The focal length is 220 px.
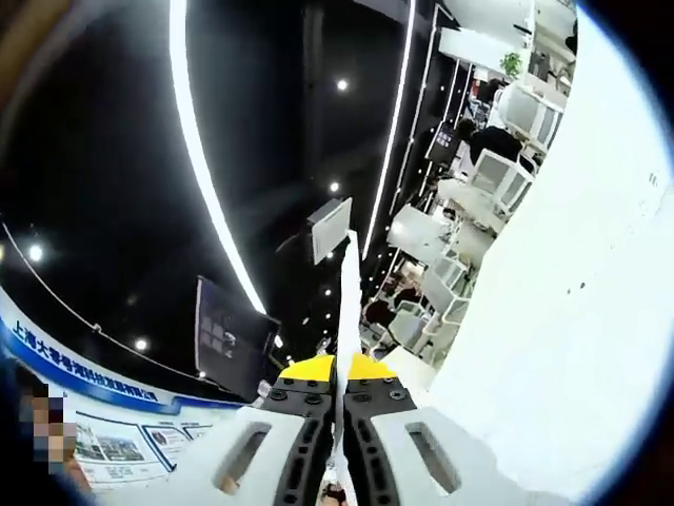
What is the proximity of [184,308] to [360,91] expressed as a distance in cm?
404.1

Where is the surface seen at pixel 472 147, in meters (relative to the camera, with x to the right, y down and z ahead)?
(1.254, -1.015, 1.602)

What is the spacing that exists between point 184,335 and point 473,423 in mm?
3481

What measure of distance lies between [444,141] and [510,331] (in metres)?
2.730

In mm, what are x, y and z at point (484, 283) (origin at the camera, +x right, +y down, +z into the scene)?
(532, 97, 669)

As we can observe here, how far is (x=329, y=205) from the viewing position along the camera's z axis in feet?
11.436

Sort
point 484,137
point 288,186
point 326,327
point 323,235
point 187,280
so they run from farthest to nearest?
point 326,327
point 323,235
point 288,186
point 187,280
point 484,137

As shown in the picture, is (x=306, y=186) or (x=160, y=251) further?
(x=306, y=186)

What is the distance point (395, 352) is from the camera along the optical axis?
6.399ft

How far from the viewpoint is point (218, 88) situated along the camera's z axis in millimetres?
1360

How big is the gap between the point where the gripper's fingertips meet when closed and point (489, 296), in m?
0.628

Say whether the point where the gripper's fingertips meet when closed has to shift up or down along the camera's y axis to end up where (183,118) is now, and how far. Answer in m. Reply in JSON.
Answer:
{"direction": "up", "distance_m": 0.982}

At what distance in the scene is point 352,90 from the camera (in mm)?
2616

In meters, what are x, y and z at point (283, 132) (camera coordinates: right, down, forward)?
(-0.636, -1.466, 2.281)

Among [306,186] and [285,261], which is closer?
[306,186]

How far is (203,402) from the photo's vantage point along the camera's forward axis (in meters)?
2.695

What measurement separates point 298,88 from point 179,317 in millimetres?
3267

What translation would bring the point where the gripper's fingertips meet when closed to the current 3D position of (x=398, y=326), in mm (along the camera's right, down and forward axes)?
(903, 995, 2991)

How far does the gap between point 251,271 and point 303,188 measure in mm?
1447

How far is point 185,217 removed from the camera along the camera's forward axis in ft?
6.148

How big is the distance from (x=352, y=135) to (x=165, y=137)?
2769 mm

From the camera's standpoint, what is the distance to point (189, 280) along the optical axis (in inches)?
88.78

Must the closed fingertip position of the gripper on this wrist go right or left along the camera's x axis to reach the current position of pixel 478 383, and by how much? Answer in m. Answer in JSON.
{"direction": "right", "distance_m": 0.268}

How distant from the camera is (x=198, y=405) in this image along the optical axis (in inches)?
95.34

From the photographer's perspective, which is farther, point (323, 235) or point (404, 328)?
point (323, 235)

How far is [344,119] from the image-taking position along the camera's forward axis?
2906 mm

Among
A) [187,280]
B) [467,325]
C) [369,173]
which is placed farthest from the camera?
[369,173]
